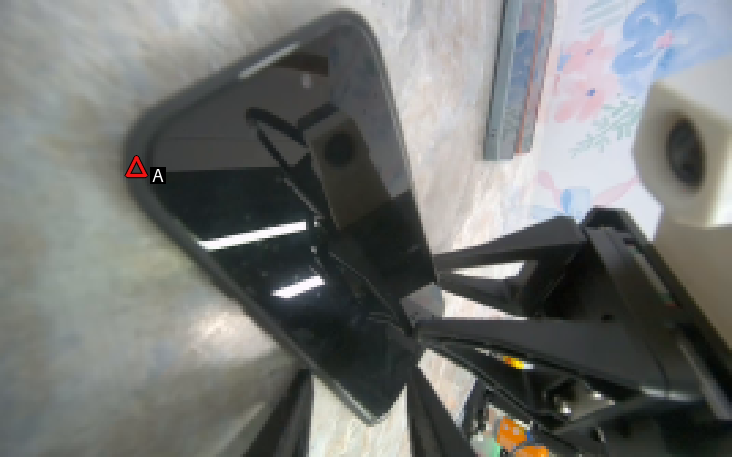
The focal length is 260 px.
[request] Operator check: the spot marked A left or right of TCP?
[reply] Left
